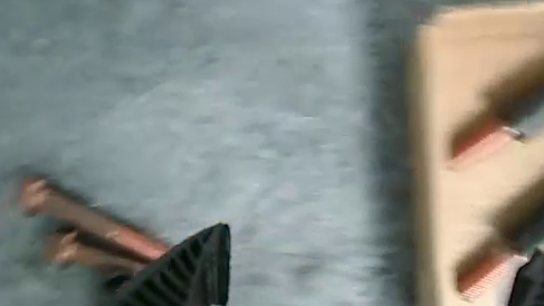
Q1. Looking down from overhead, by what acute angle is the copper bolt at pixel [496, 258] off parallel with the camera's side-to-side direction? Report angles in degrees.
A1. Around 47°.

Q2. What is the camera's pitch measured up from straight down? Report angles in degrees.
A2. Around 6°.

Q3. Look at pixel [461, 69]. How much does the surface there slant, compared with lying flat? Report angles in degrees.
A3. Around 1°.

